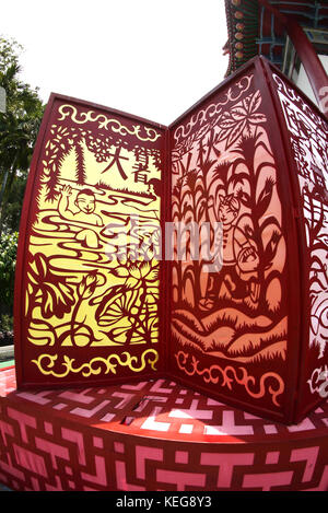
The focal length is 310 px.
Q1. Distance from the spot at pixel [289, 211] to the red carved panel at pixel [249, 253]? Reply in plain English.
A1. Roughly 36 cm.

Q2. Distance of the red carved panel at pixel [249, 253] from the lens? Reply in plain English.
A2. 210 cm.

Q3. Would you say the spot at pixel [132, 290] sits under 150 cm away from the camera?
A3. no

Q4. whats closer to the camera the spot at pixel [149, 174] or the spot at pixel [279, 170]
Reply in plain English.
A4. The spot at pixel [279, 170] is nearer the lens.

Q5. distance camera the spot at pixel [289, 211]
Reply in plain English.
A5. I'd estimate 194 cm.

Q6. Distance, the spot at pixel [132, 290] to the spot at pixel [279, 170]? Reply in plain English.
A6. About 141 cm.

